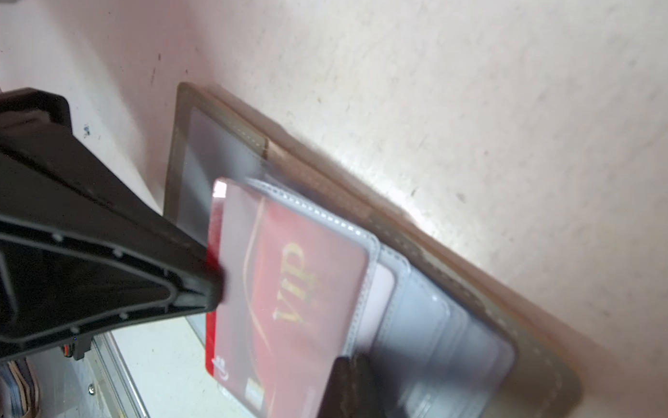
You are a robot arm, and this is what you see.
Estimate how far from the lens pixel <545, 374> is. 7 centimetres.
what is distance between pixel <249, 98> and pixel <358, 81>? 5 centimetres.
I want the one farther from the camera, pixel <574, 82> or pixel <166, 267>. Pixel <166, 267>.
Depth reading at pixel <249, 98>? 12 centimetres.
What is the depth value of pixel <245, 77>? 12 centimetres.
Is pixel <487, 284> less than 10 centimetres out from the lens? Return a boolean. True
